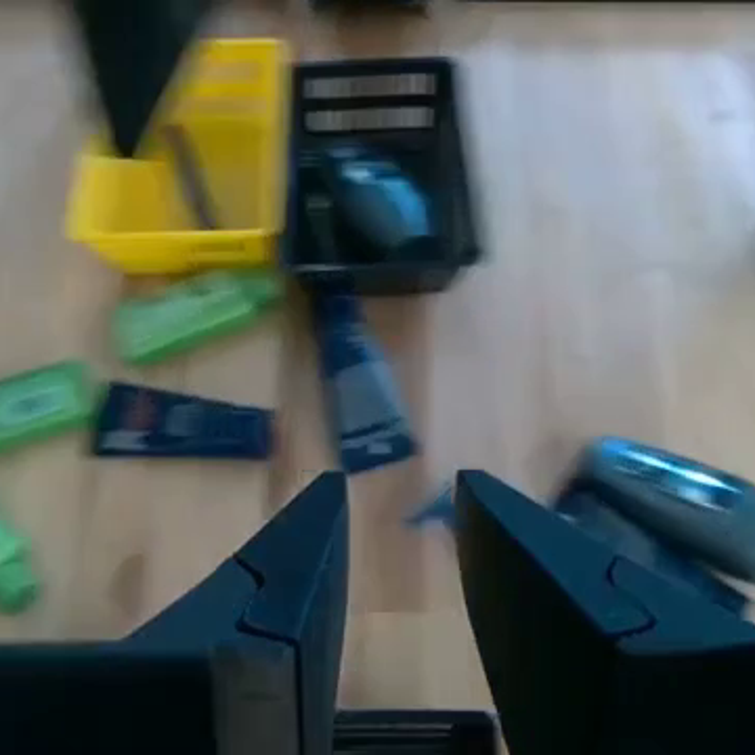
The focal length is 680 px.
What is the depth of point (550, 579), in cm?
6.9
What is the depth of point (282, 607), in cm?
6.3
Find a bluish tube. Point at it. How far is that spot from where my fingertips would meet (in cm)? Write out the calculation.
Where the fingertips would meet: at (413, 493), depth ≈ 10.9 cm
Bluish tube: at (363, 405), depth ≈ 36.8 cm
Ahead = object depth - fingertip depth = 36.8 - 10.9 = 25.9 cm
Right of the fingertips ≈ -0.2 cm
Down from the fingertips ≈ -0.3 cm
Straight-line distance = sqrt(ahead^2 + right^2 + down^2) = sqrt(25.9^2 + (-0.2)^2 + (-0.3)^2) = 25.9 cm
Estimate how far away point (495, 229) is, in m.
0.431
